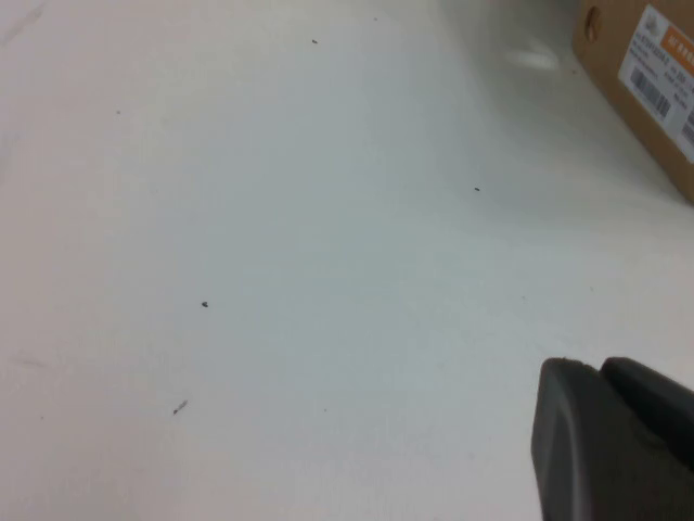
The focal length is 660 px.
How far is the box located at column 640, row 87 from me, looking through this camera?
Roughly 43 cm.
Depth estimate for the white label located at column 662, row 65, please.
Approximately 41 cm.
Depth estimate for pixel column 61, row 147, please.
35 cm or so.
